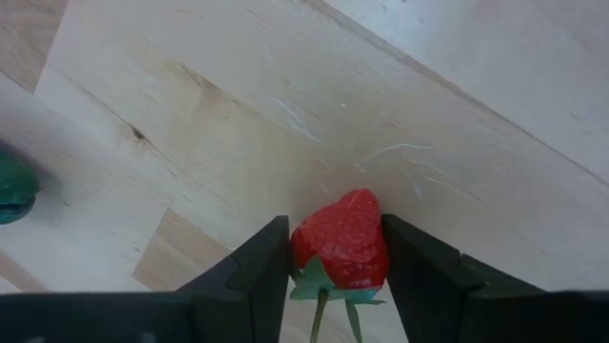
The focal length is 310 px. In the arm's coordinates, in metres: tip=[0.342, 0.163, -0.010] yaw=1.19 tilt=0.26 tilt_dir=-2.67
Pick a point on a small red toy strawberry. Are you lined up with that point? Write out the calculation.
Small red toy strawberry: pixel (339, 247)
Where the gripper would land: (335, 225)
Offset right in the picture ≈ 0.003 m
Offset up in the picture ≈ 0.001 m
Picture right, in the arm's axes = (cos(yaw), sin(yaw)) = (cos(1.19), sin(1.19)) = (0.372, 0.928)
Picture up, in the arm's axes = (-sin(yaw), cos(yaw)) = (-0.928, 0.372)
Move = offset right · picture right + offset up · picture up = 0.003 · (0.372, 0.928) + 0.001 · (-0.928, 0.372) = (0.000, 0.003) m
Target = tip + move = (0.342, 0.163) + (0.000, 0.003) = (0.342, 0.166) m
Length of the move = √(0.000² + 0.003²) = 0.003 m
Lined up (within 0.02 m)? 0.003 < 0.02, so yes
